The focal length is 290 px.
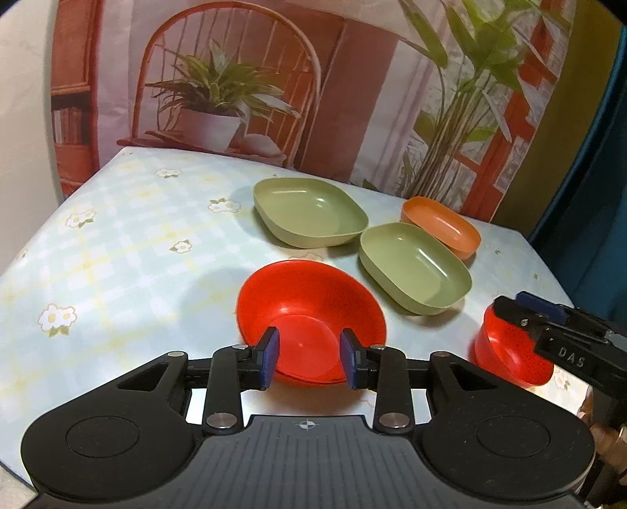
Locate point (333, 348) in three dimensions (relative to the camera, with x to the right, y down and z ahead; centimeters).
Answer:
(2.1, 7.0, 24.1)

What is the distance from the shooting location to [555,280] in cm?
49.0

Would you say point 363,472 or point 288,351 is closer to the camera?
point 363,472

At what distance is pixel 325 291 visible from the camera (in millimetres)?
258

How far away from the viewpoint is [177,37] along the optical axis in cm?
41.2

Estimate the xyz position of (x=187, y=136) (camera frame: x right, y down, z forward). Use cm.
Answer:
(-26.2, -27.9, 55.9)

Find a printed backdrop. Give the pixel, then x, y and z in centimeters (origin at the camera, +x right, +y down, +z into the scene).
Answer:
[353,97], at (8.8, -32.4, 50.1)

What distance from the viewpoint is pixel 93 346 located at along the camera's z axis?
18.8 cm

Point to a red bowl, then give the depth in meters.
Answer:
(314, 305), 0.262 meters

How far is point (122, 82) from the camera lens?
1.516 feet

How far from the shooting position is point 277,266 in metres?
0.249

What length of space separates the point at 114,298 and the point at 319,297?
0.192 metres

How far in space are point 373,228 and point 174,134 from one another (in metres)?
0.487

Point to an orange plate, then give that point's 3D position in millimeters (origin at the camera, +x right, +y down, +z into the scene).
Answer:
(441, 224), at (235, -70, 479)

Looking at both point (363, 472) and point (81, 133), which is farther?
point (81, 133)

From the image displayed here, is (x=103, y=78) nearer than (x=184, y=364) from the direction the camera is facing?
No

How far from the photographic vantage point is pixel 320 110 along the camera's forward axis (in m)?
0.524

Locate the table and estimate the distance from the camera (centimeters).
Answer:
(118, 242), 28.2 centimeters

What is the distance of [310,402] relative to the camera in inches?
8.21

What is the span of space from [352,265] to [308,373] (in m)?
0.161

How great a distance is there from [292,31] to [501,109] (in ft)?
1.506
